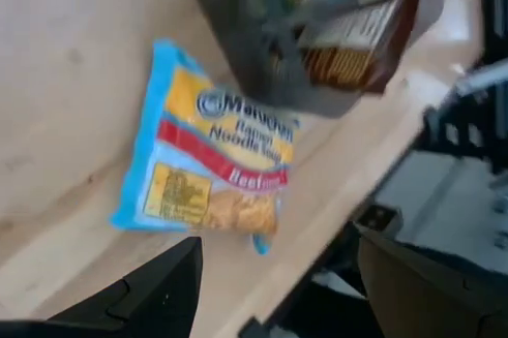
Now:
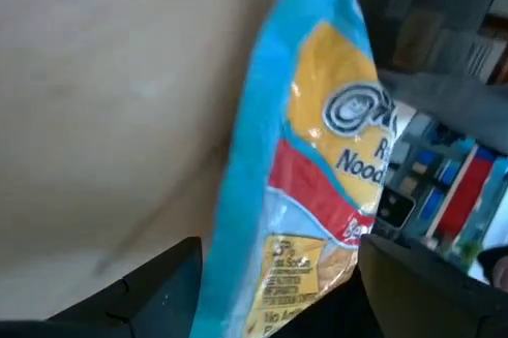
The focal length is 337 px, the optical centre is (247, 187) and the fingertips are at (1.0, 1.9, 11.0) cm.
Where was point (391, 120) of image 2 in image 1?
[242, 109]
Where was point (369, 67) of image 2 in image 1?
[210, 84]
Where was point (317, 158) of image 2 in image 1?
[195, 130]
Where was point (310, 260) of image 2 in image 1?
[202, 190]
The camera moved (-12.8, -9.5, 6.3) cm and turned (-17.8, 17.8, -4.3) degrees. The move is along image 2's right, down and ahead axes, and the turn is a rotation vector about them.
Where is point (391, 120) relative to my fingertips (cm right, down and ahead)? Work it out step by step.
Match in image 1: (242, 109)
Lens distortion: small
Without the rotation = (242, 109) rotated by (17.8, -17.8, 4.3) degrees = (136, -28)
Shift in x = 136 - 391 = -255 px
Pixels from centre = 136 - 247 = -111 px
Depth = (focal length * move right - pixels from centre * move ahead) / shift = (337 * (-12.8) - (-111) * 6.3) / (-255) = (-4313.6 - (-699.3)) / (-255) = -3614.3 / (-255) = 14.2 cm
Right of the camera = (x - centre x) * depth / focal length = (391 - 247) * 14.2 / 337 = 6.1 cm
Down from the camera = (y - centre y) * depth / focal length = (120 - 187) * 14.2 / 337 = -2.8 cm
Offset = (right, down, depth) - fingertips = (6.1, -2.8, 14.2) - (1.0, 1.9, 11.0) = (5.1, -4.7, 3.2) cm
Between the fingers? no
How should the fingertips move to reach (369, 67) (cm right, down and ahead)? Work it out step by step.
Match in image 1: (210, 84)
Lens distortion: small
Without the rotation = (210, 84) rotated by (17.8, -17.8, 4.3) degrees = (93, -74)
Shift in x = 93 - 369 = -276 px
Pixels from centre = 93 - 247 = -154 px
Depth = (focal length * move right - pixels from centre * move ahead) / shift = (337 * (-12.8) - (-154) * 6.3) / (-276) = (-4313.6 - (-970.2)) / (-276) = -3343.4 / (-276) = 12.1 cm
Right of the camera = (x - centre x) * depth / focal length = (369 - 247) * 12.1 / 337 = 4.4 cm
Down from the camera = (y - centre y) * depth / focal length = (67 - 187) * 12.1 / 337 = -4.3 cm
Offset = (right, down, depth) - fingertips = (4.4, -4.3, 12.1) - (1.0, 1.9, 11.0) = (3.4, -6.2, 1.1) cm
Between the fingers? no
